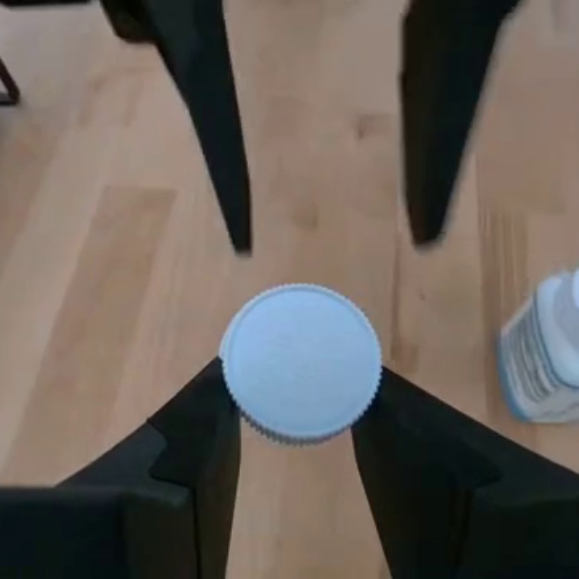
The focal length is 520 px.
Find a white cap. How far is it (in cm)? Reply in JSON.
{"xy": [301, 362], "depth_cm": 8.3}
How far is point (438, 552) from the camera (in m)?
0.067
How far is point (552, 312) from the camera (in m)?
0.206
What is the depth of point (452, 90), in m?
0.104
